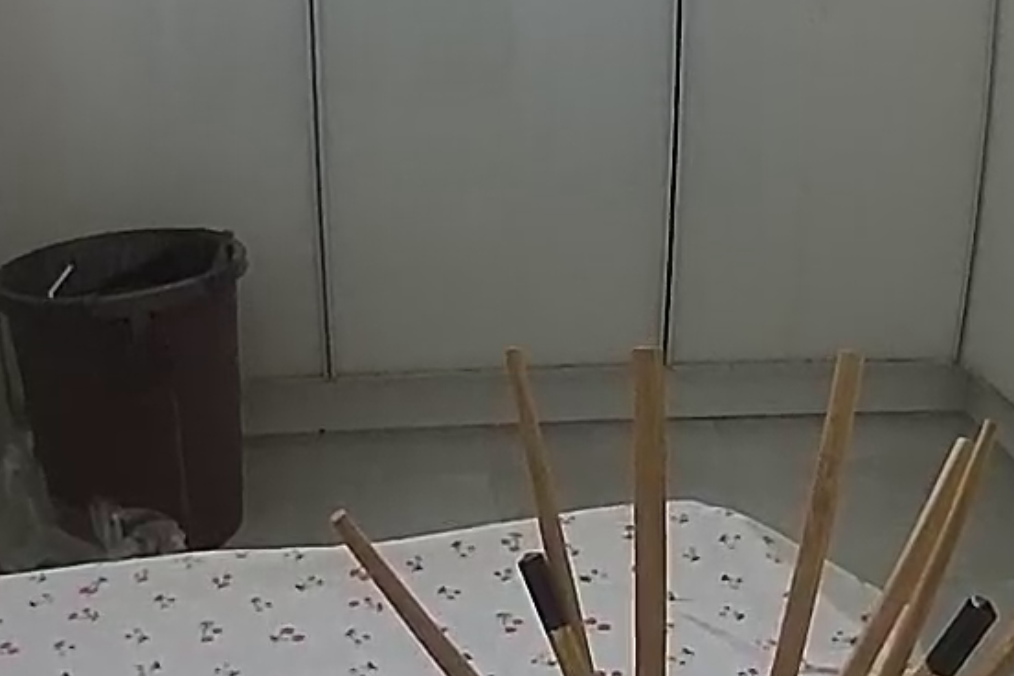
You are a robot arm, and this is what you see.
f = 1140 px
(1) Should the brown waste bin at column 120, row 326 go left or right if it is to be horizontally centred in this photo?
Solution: Right
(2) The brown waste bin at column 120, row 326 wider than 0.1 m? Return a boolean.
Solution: True
